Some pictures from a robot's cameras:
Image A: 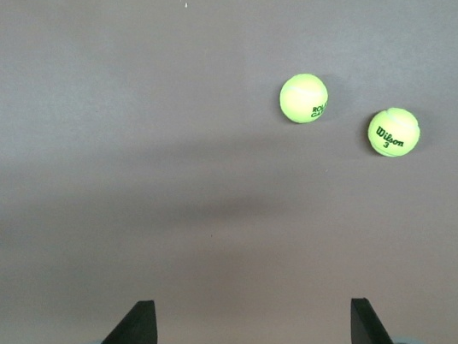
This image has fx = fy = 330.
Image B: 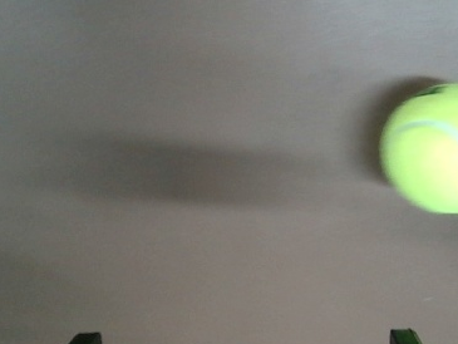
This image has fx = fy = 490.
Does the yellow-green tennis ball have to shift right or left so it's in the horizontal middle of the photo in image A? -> left
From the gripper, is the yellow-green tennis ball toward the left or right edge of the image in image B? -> right
